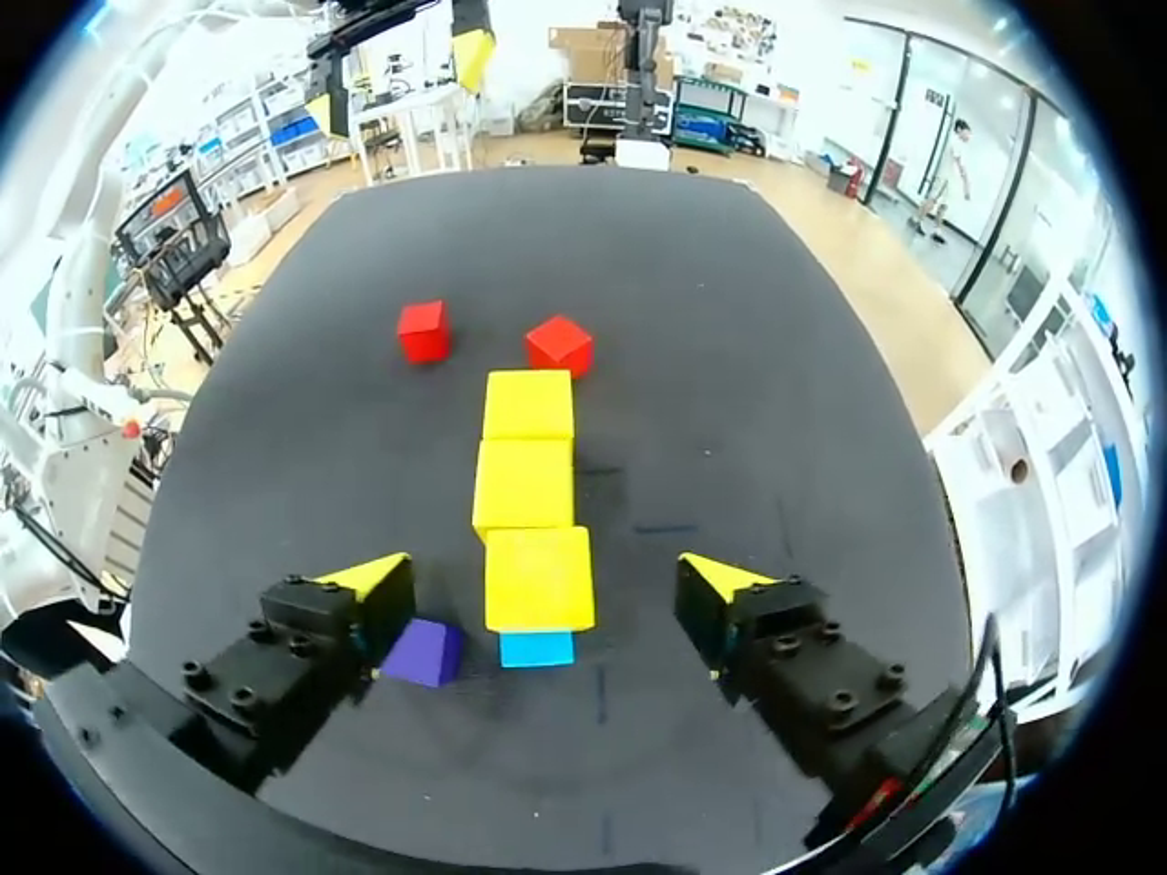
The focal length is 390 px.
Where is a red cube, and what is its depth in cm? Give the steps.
Pixel: (557, 345)
Opposite edges: (528, 336), (591, 353)
Apparent size = sqrt((591 - 528)^2 + (353 - 336)^2) = 65 px
True size ≈ 4.2 cm
Depth = focal length * true size / apparent size = 390 * 4.2 / 65 = 25.2 cm
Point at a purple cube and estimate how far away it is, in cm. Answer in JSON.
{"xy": [423, 657], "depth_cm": 13.6}
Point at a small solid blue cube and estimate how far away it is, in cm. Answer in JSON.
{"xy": [520, 648], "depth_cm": 14.1}
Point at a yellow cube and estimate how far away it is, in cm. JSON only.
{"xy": [537, 566], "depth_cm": 10.5}
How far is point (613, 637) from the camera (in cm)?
16.9
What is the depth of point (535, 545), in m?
0.108
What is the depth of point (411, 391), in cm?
25.3
